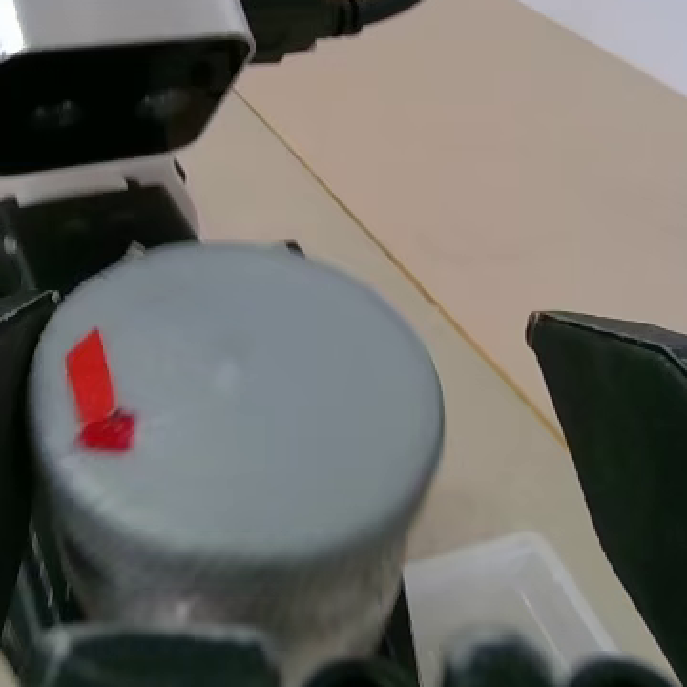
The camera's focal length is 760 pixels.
the lid aperture needed: 4.5 centimeters
the lid range from camera: 8.0 centimeters
